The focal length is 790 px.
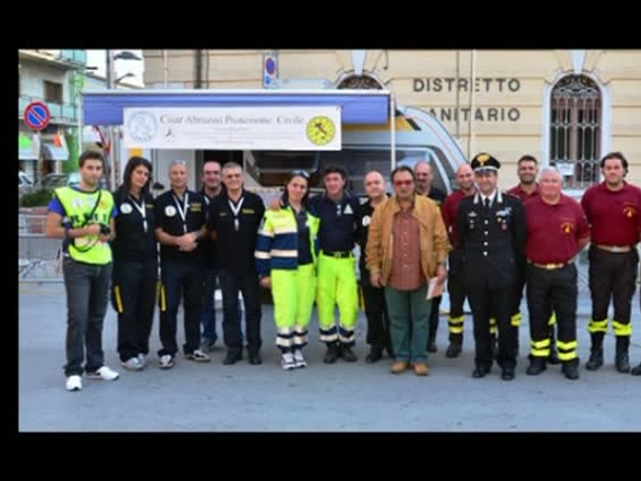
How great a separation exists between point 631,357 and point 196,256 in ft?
13.7

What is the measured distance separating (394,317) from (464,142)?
933 centimetres

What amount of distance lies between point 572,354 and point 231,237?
10.2 ft

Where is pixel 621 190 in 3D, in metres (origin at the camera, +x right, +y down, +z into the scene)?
(2.55, -0.42, 6.57)

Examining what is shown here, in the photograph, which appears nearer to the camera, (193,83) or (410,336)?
(410,336)

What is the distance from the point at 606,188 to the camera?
665cm

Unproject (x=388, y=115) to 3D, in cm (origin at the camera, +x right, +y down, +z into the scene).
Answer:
(77, -142, 894)

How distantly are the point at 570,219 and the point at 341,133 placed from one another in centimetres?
359

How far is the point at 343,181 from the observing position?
23.5 ft

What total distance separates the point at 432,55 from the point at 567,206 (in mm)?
9636

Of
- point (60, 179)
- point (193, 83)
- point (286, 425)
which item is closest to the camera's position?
point (286, 425)

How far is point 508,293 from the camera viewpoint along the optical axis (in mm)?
6492

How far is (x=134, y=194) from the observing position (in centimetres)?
671

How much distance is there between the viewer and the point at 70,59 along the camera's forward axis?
43447mm

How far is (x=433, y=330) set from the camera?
771 cm

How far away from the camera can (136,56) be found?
52.0 ft

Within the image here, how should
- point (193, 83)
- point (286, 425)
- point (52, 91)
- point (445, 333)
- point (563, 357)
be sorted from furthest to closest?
1. point (52, 91)
2. point (193, 83)
3. point (445, 333)
4. point (563, 357)
5. point (286, 425)

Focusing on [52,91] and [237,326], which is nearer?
[237,326]

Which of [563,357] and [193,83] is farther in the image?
[193,83]

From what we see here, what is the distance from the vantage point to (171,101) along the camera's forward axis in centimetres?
895

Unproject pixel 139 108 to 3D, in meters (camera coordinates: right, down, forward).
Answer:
(-2.03, -1.48, 8.97)

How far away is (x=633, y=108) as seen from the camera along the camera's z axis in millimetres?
15318

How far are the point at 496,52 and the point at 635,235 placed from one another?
30.8ft
